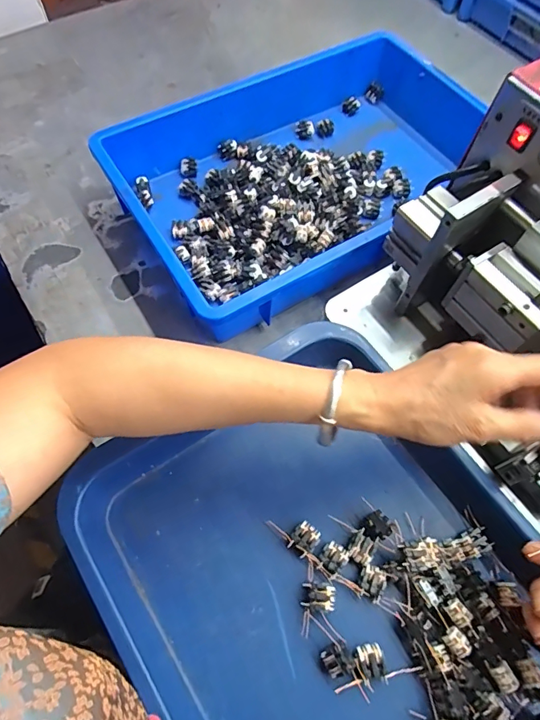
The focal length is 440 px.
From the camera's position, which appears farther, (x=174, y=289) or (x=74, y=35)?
(x=74, y=35)

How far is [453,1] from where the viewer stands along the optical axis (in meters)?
0.73

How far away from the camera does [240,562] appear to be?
1.131ft

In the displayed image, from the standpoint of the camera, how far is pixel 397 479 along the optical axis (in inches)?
14.90

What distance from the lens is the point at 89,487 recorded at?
1.093 ft

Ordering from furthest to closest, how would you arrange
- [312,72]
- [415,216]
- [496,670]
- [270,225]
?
[312,72] → [270,225] → [415,216] → [496,670]

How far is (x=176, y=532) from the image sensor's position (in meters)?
0.35

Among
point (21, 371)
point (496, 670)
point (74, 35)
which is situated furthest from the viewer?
point (74, 35)

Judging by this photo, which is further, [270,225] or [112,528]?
[270,225]

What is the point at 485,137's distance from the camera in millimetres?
357

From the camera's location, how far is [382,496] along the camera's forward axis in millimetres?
370

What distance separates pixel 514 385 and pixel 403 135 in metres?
0.49

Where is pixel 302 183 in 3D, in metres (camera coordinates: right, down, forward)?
(0.038, -0.207, 0.524)

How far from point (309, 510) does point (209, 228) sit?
32.5 cm

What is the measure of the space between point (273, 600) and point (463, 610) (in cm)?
13.9

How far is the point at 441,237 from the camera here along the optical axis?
34.9cm

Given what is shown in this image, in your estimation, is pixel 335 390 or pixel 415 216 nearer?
pixel 335 390

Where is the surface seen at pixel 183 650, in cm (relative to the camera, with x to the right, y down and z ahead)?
(-6.4, 21.4, 31.8)

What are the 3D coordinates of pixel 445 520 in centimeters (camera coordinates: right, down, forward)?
(14.6, 13.4, 36.5)

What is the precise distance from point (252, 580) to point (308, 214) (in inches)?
14.58

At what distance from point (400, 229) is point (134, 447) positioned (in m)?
0.29

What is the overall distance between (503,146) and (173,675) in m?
0.47

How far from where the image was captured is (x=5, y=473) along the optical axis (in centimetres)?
21.5
